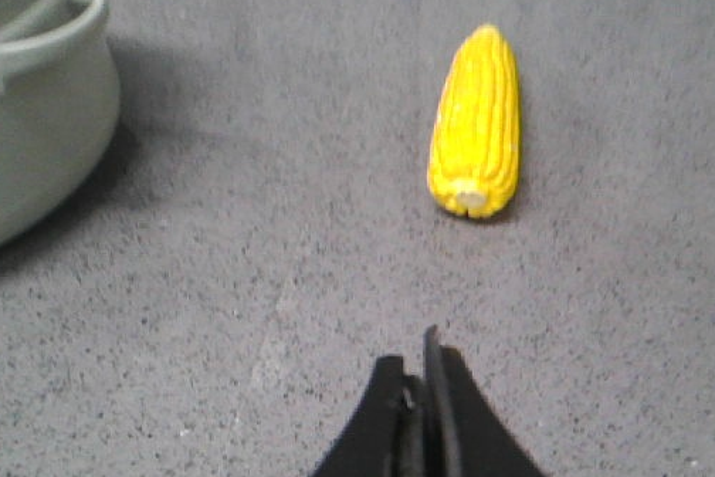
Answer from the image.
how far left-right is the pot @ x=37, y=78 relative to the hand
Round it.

left: 0.18 m

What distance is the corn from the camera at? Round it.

0.38 m

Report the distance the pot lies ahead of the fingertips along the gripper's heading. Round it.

0.24 m

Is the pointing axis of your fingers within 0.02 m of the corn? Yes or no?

no

